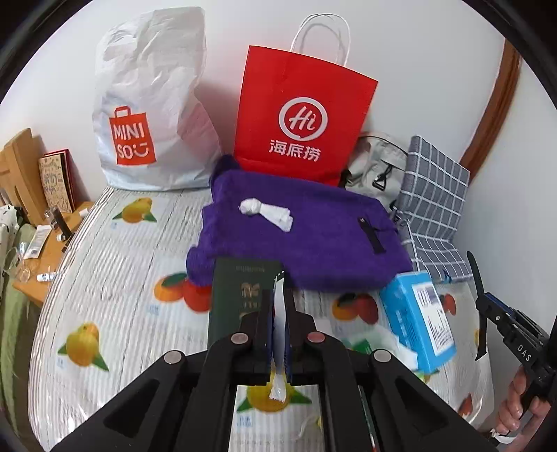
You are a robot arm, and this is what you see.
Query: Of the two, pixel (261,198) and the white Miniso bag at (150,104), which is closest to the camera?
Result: white Miniso bag at (150,104)
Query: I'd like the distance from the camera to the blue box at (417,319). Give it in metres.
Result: 0.234
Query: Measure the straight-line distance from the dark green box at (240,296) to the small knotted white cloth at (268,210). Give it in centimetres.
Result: 19.0
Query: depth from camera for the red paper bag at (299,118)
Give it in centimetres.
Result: 32.6
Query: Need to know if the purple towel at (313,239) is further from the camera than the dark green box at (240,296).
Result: Yes
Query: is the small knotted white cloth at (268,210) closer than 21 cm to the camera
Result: No
